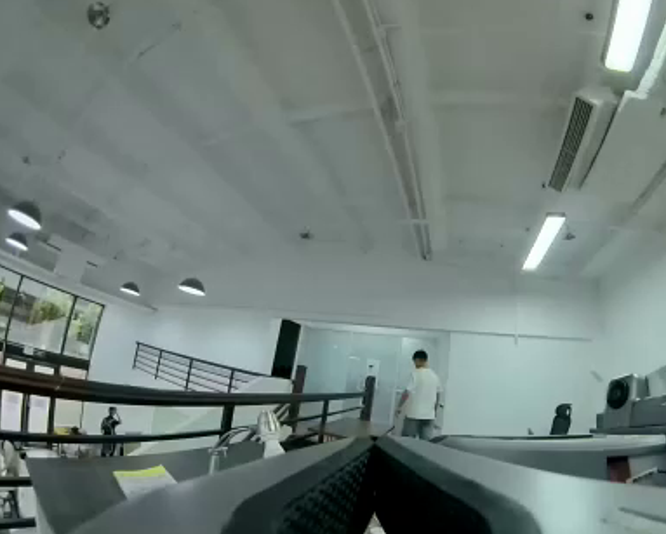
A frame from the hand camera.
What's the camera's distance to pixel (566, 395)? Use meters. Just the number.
2.6
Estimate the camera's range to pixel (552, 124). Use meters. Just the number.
1.7
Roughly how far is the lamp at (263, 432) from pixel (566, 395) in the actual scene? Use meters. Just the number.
4.4
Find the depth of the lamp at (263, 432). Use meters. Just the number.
0.5
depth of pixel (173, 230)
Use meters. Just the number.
5.0
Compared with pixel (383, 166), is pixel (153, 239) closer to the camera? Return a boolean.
False
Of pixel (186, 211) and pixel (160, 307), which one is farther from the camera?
pixel (160, 307)
